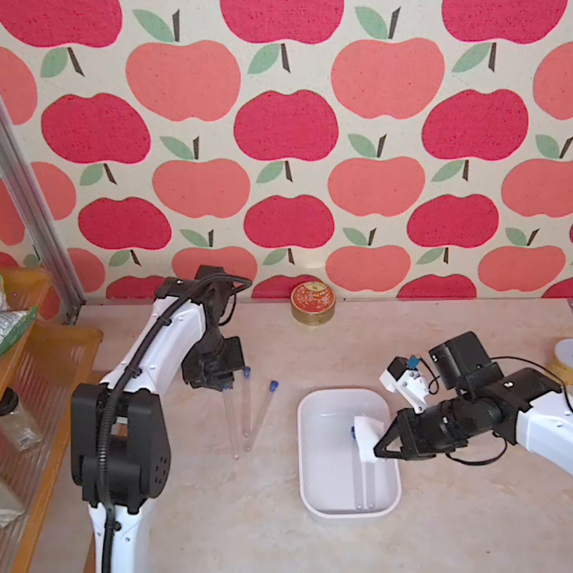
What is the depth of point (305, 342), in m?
1.165
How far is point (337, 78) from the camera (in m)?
0.914
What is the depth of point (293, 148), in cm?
99.9
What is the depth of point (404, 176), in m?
1.037
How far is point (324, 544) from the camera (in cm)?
88.6
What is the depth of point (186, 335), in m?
0.687
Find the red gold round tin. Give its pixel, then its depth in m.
(312, 302), 1.177 m
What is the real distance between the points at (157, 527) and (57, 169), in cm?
67.6
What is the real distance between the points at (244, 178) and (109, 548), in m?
0.704
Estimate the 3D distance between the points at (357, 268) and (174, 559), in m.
0.689
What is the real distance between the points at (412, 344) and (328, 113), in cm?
48.2
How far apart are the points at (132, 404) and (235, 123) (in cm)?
61.0
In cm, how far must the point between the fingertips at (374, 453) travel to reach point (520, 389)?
26.7
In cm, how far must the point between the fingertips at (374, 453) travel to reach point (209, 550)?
31.7
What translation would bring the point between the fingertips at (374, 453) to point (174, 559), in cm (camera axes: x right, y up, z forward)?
-31.2, -17.8, 5.5
